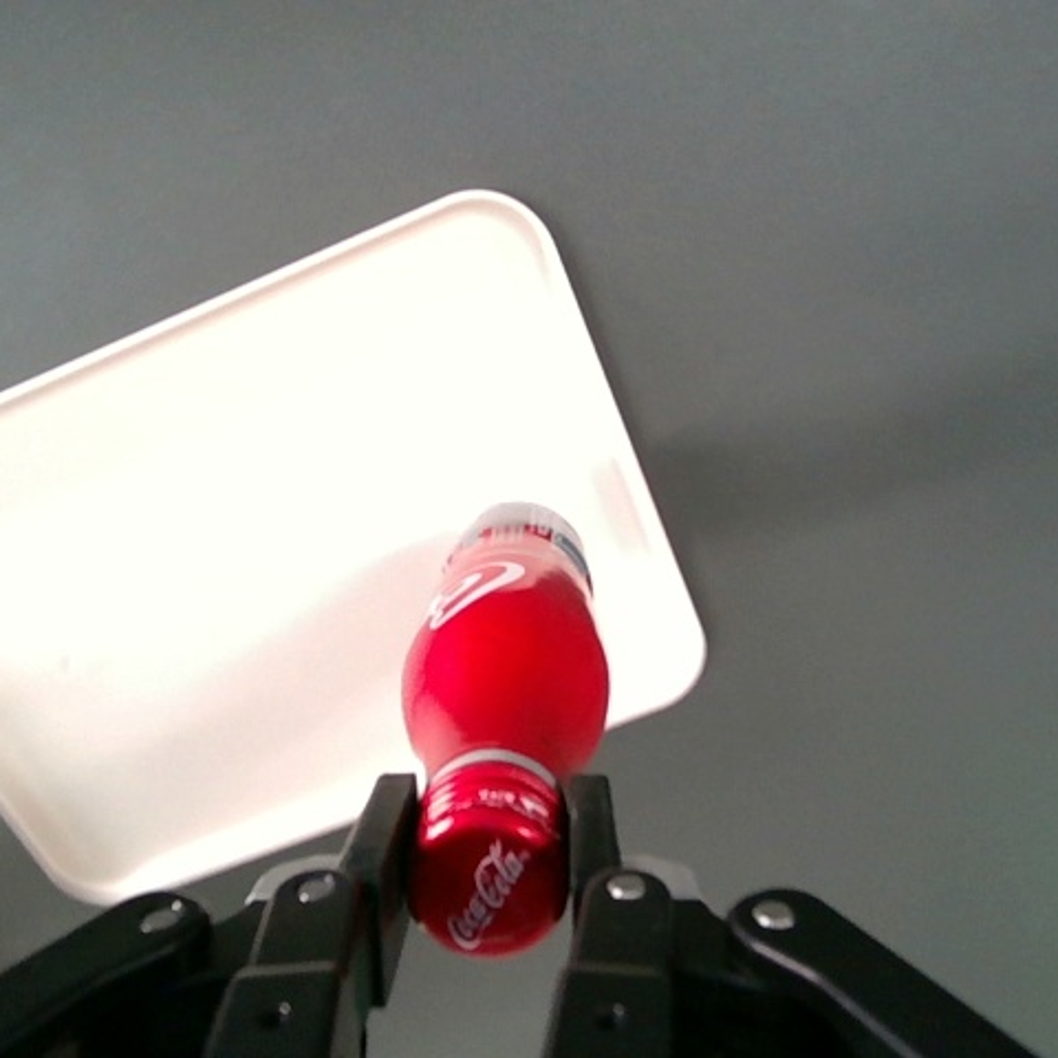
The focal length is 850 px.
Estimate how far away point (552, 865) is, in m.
0.129
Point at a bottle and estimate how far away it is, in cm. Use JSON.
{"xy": [508, 666], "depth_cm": 16.7}
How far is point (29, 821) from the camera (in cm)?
44.2
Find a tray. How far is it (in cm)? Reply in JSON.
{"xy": [139, 574], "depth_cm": 40.6}
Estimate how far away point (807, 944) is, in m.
0.095
